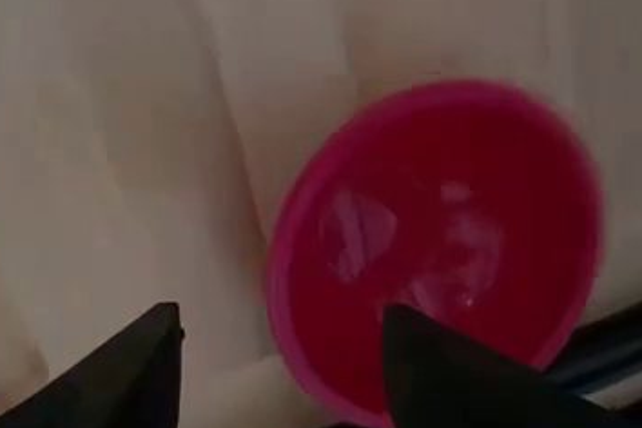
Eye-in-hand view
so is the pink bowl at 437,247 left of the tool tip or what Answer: no
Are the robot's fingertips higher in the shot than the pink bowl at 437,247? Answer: no
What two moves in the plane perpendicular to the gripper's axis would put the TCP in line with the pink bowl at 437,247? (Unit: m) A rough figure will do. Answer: 0.07 right / 0.03 down
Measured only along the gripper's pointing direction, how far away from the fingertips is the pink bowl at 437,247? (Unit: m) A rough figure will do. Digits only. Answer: 0.13
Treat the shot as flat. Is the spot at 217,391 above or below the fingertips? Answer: below
